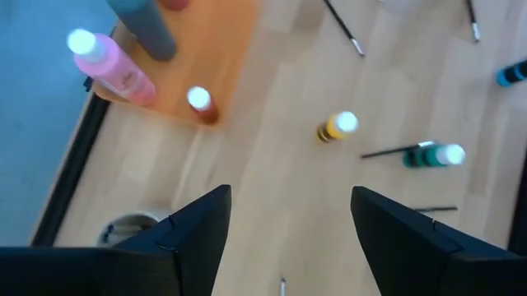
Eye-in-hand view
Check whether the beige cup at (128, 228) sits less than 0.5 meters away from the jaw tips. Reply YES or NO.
YES
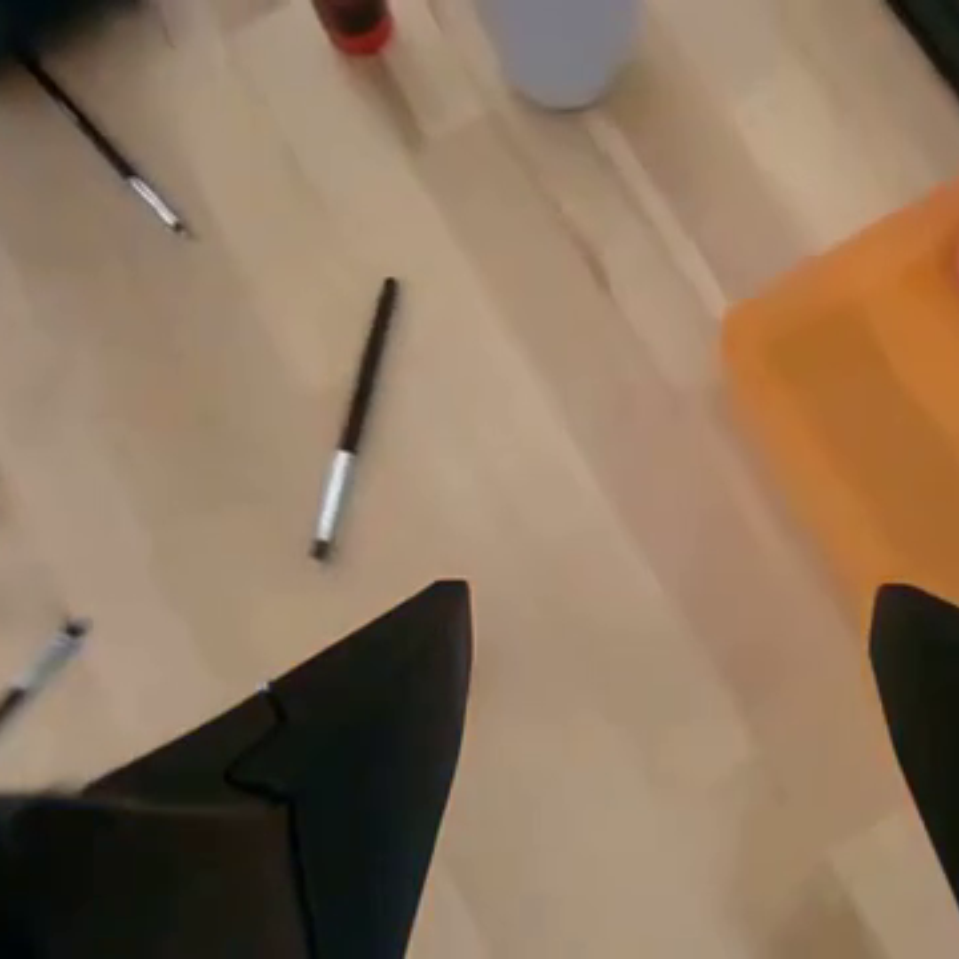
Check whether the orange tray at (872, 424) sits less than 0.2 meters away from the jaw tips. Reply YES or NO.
NO
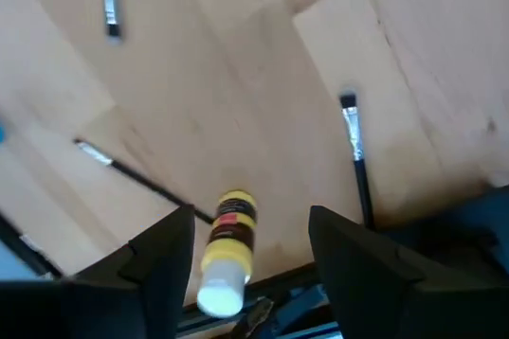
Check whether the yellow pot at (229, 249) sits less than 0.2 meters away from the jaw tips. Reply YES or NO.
YES
